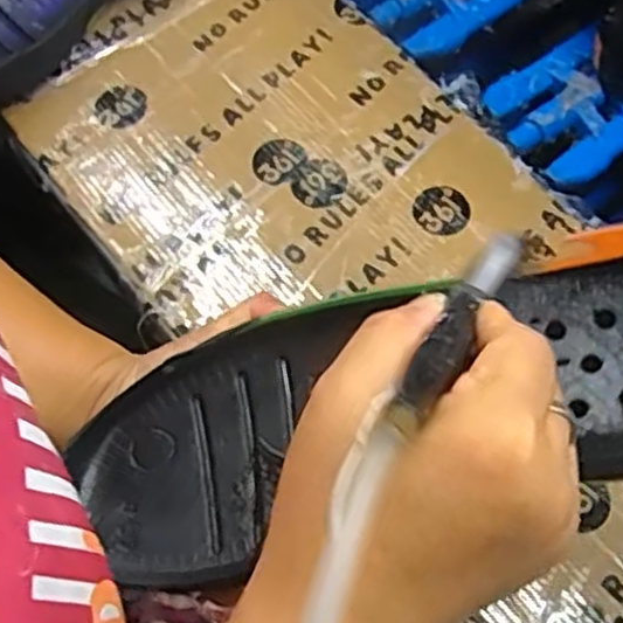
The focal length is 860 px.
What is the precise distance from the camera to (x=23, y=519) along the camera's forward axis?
25.8cm

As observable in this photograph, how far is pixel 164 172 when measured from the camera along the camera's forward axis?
0.54m

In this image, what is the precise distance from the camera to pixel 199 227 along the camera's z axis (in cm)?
52.3

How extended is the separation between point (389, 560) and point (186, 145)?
384 millimetres

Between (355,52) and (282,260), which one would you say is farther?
(355,52)

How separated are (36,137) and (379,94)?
0.22m

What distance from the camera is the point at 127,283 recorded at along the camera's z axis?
1.663 ft

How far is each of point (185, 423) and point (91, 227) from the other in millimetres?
195

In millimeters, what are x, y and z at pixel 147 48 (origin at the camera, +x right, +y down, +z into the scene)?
(-110, -177, 584)

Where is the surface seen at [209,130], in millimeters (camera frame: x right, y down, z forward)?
(-64, -115, 549)

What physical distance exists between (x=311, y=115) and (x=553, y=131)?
0.17 metres

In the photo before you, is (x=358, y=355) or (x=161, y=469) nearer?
(x=358, y=355)

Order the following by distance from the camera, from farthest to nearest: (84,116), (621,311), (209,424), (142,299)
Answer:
(84,116) > (142,299) > (209,424) > (621,311)

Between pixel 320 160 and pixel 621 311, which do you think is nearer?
pixel 621 311

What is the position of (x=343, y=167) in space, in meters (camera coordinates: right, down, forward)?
(0.020, -0.090, 0.542)

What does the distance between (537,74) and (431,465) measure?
0.48 m

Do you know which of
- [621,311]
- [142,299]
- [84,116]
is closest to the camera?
[621,311]

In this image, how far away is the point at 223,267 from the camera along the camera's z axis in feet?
1.68

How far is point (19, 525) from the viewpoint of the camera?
0.835ft

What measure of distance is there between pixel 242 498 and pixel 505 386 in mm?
166

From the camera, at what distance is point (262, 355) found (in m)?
0.37

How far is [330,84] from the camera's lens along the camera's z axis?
56.8 cm

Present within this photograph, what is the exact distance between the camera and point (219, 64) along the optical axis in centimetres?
57.4
